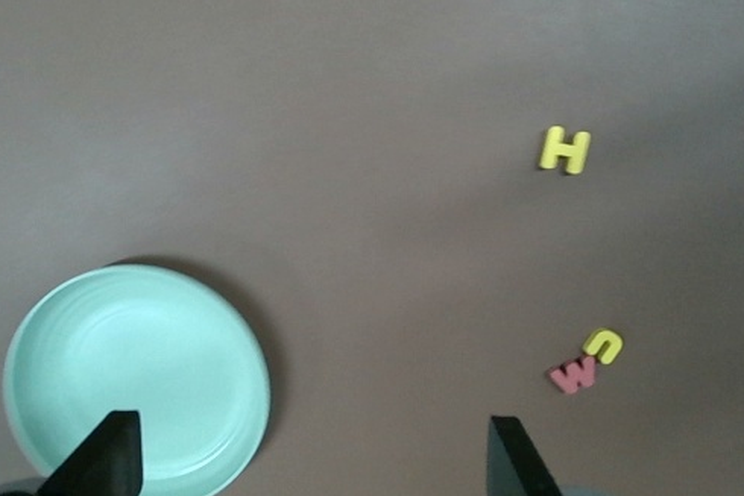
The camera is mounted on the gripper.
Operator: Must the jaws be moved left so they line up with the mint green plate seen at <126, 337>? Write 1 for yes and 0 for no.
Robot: 1
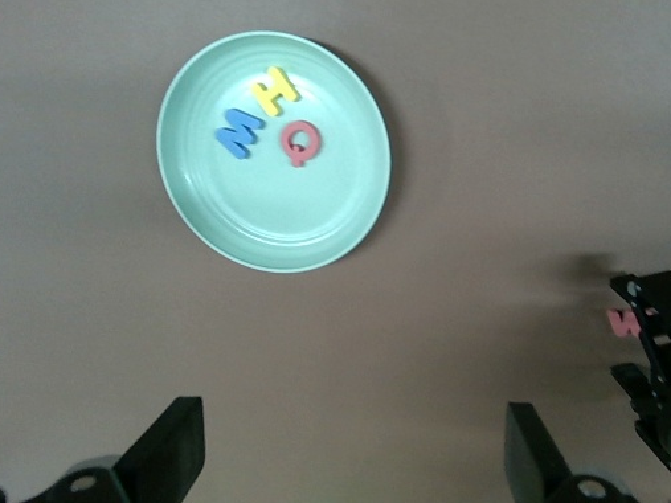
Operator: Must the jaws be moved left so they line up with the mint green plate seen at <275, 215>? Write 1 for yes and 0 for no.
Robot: 1
